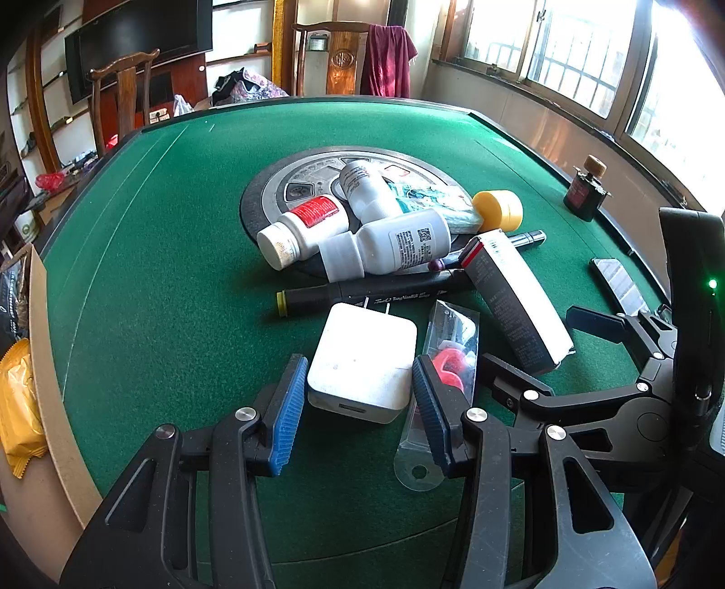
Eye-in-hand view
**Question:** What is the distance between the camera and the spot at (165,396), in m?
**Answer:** 0.123 metres

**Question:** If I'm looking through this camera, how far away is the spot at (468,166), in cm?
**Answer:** 33.6 centimetres

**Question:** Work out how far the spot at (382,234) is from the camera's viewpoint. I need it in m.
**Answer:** 0.160 metres

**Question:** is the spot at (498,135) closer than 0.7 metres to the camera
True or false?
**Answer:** True

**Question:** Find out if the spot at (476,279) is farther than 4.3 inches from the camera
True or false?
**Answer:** True

